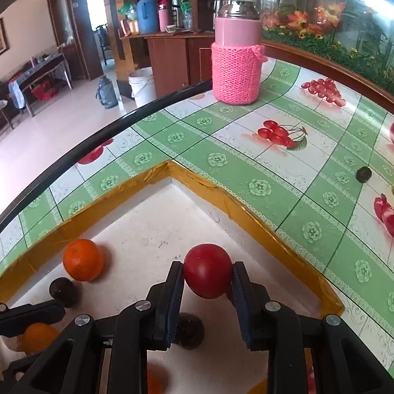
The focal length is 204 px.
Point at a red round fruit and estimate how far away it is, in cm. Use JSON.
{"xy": [207, 270], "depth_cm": 10.5}
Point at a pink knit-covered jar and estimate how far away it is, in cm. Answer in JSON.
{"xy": [237, 56], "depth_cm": 21.1}
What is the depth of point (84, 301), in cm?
13.7
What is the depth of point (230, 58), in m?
0.217
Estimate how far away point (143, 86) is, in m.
1.396
